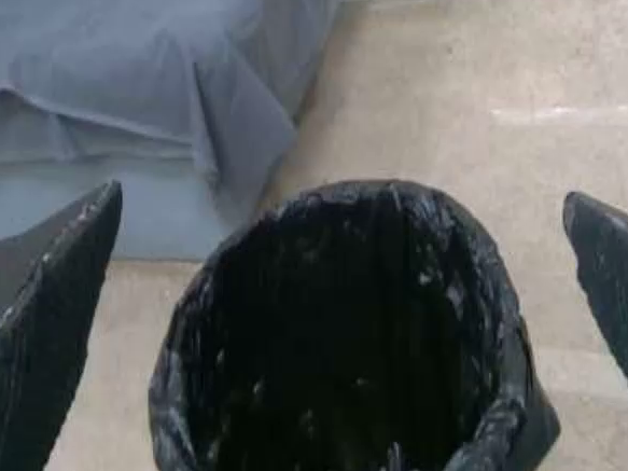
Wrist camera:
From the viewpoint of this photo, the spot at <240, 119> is 72.2 cm away.
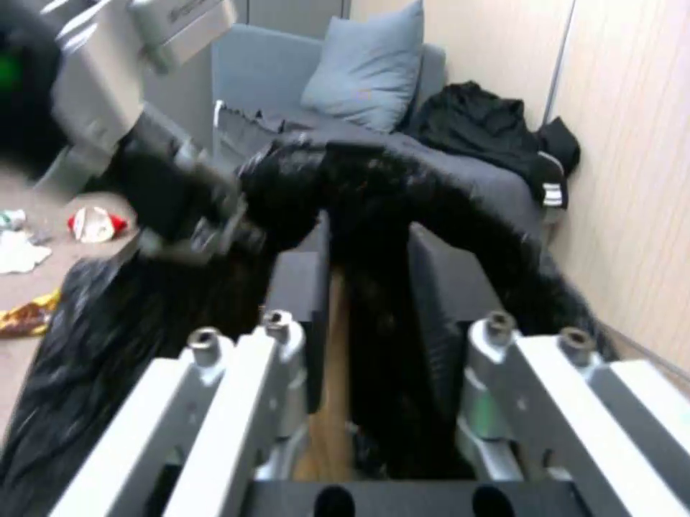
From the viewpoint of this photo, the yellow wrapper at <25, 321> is 65.3 cm away.
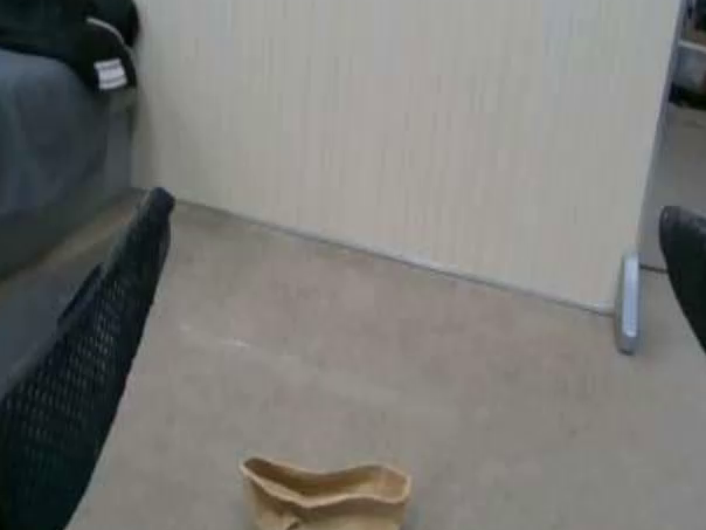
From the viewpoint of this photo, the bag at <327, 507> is 68.4 cm away.
